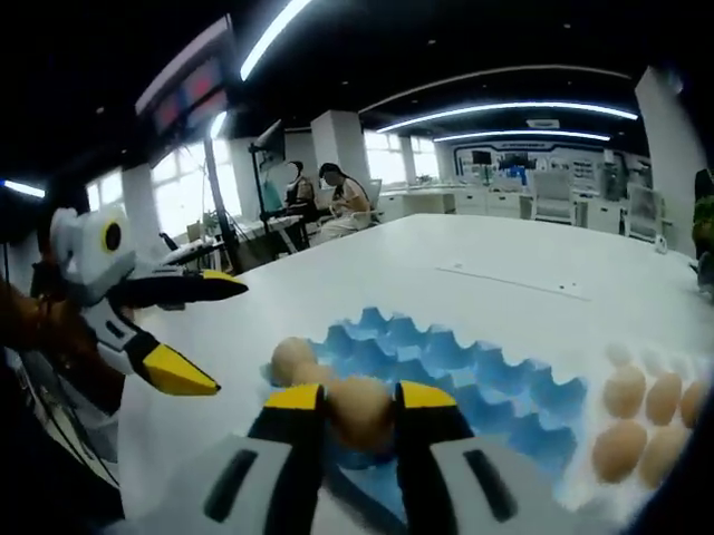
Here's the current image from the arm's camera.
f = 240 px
Of the blue egg tray located at (470, 373) and the spot at (382, 305), the camera is farther from the spot at (382, 305).
In this image, the depth of the spot at (459, 96) is roughly 316 centimeters.
The nearer to the camera, of the spot at (476, 96) and the spot at (405, 388), is the spot at (405, 388).
The depth at the spot at (184, 418) is 15 centimeters.
